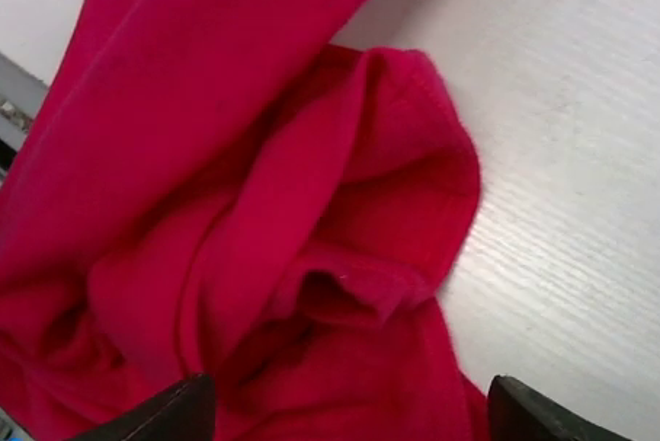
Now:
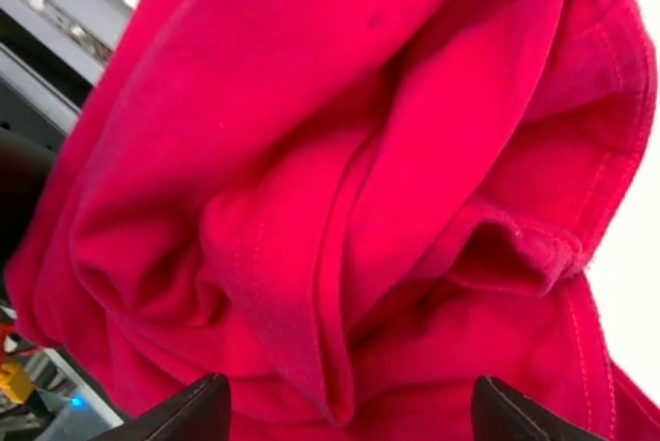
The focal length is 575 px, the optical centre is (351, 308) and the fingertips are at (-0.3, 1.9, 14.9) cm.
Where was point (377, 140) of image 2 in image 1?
[234, 204]
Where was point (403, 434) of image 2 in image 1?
out of view
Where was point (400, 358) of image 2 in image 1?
[279, 387]
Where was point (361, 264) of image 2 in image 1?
[217, 308]
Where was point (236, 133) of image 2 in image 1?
[112, 204]
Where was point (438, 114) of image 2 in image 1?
[276, 180]
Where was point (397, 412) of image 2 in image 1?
[283, 435]
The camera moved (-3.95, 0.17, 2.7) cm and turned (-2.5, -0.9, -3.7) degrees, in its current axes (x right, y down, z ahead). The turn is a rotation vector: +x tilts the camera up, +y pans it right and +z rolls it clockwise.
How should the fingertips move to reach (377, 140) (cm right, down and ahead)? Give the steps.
In image 1: (234, 204)
Lens distortion: small
Corrected for the turn = (234, 204) rotated by (2.5, 0.9, 3.7) degrees = (250, 171)
Shift in x = 250 − 377 = -127 px
Pixels from centre = 250 − 351 = -101 px
Depth = (focal length × move right − pixels from centre × move ahead) ÷ shift = (575 × (-3.95) − (-101) × 2.7) ÷ (-127) = (-2271.25 − (-272.7)) ÷ (-127) = -1998.55 ÷ (-127) = 15.7 cm
Right of the camera = (x − centre x) × depth ÷ focal length = (377 − 351) × 15.7 ÷ 575 = 0.7 cm
Down from the camera = (y − centre y) × depth ÷ focal length = (140 − 308) × 15.7 ÷ 575 = -4.6 cm
From the fingertips = (right, down, depth) − fingertips = (0.7, -4.6, 15.7) − (-0.3, 1.9, 14.9) = (1.0, -6.5, 0.8) cm
If I closed now, would that point be between the fingertips? no
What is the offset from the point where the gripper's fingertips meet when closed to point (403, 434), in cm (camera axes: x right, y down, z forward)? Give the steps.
In image 1: out of view, so can't triangulate
Depth ≈ 18.6 cm
Right of the camera = (x − centre x) × depth ÷ focal length = (403 − 351) × 18.6 ÷ 575 = 1.7 cm
Down from the camera = (y − centre y) × depth ÷ focal length = (434 − 308) × 18.6 ÷ 575 = 4.1 cm
From the fingertips = (right, down, depth) − fingertips = (1.7, 4.1, 18.6) − (-0.3, 1.9, 14.9) = (2.0, 2.2, 3.7) cm
If I closed now, would that point be between the fingertips? no
